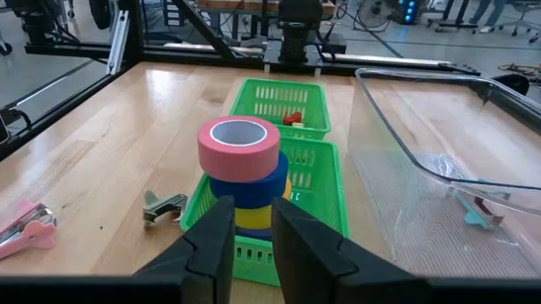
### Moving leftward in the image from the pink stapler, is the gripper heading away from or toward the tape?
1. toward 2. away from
2.

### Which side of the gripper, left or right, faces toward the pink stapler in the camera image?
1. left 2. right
1.

